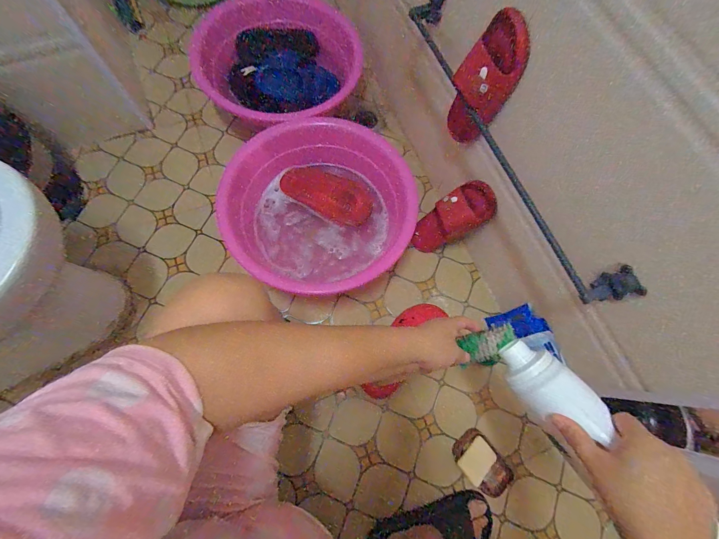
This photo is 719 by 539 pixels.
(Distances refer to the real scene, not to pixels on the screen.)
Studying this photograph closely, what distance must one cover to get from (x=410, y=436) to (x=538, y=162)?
24.37 inches

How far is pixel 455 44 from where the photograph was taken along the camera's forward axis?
2.099 ft

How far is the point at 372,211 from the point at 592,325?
53.7cm

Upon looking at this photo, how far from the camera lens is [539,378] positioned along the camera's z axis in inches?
14.56

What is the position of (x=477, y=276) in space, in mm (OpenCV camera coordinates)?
(311, 20, 831)

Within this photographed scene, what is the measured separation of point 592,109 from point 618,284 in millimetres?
253

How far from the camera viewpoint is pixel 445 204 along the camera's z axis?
78.4 cm

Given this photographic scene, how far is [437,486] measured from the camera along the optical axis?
678mm

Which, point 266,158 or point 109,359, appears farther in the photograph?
point 266,158

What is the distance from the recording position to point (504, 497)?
669 mm

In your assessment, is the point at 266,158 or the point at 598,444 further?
the point at 266,158

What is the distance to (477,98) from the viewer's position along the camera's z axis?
56.9 cm

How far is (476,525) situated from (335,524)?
288mm

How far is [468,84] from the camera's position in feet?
1.845

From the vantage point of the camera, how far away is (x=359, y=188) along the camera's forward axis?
33.83 inches

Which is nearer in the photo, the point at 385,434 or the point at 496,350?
the point at 496,350

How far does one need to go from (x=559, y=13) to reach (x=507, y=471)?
830mm

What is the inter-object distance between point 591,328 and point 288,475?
65.0 cm

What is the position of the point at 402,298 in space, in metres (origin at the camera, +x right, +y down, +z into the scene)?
(0.111, 0.076, 0.813)

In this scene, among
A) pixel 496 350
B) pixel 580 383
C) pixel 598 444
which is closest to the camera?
pixel 598 444

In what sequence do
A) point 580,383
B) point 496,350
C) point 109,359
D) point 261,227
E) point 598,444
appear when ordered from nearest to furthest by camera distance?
point 109,359
point 598,444
point 580,383
point 496,350
point 261,227

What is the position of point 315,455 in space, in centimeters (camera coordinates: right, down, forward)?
(-9.6, 40.3, 68.1)

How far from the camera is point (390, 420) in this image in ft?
2.371
